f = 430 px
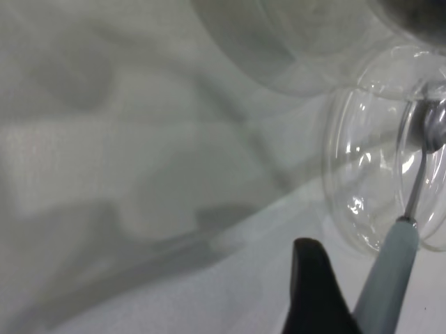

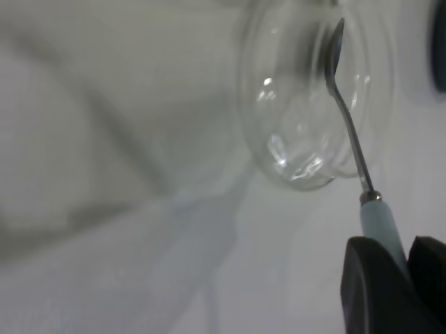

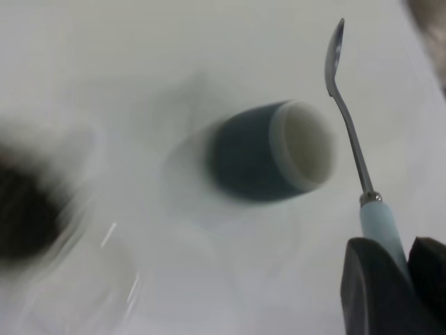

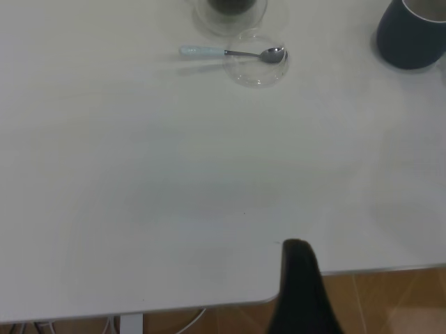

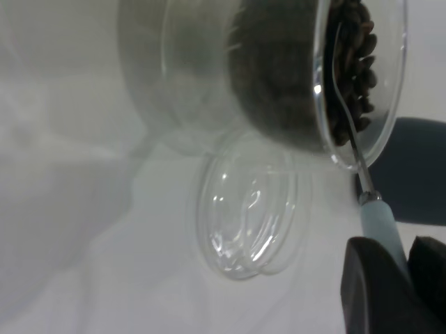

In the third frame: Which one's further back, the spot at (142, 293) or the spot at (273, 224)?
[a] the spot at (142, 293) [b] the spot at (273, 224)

b

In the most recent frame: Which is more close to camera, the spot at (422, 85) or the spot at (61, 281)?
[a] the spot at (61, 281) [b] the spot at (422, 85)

a

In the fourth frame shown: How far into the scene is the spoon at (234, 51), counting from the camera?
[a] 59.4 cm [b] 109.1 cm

a

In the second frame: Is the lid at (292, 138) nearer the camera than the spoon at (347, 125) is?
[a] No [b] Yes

b

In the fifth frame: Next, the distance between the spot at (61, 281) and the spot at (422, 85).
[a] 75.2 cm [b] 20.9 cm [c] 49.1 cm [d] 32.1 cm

c

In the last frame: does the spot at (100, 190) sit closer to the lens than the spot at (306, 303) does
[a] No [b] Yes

b

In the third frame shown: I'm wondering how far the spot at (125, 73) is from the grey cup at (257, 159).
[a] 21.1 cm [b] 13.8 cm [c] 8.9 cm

b

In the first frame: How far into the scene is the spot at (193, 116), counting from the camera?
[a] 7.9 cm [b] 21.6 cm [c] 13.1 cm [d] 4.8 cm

c

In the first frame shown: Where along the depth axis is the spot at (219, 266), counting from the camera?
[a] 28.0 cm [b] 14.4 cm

b

